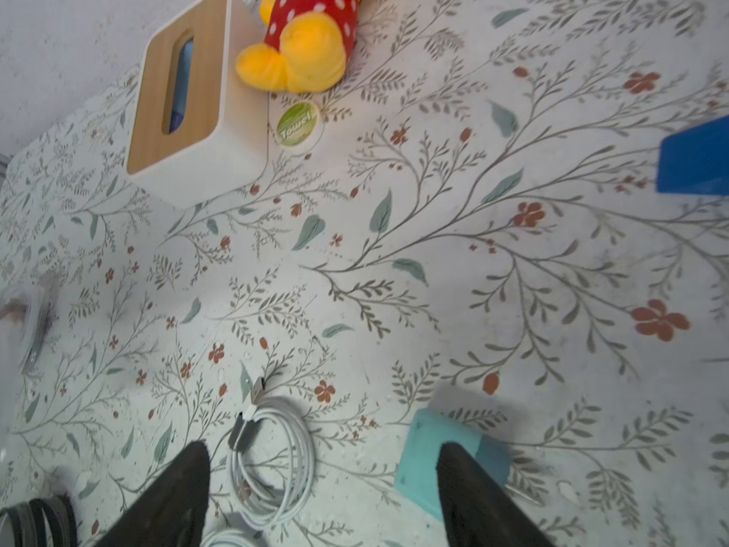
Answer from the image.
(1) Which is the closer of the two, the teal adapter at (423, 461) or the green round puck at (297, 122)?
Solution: teal adapter
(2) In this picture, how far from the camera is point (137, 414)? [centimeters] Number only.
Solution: 27.6
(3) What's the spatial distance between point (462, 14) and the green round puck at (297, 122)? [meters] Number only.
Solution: 0.150
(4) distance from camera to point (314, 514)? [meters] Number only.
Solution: 0.203
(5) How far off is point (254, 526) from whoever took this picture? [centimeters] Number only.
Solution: 21.2
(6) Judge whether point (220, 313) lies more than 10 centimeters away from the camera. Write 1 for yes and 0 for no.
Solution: 1
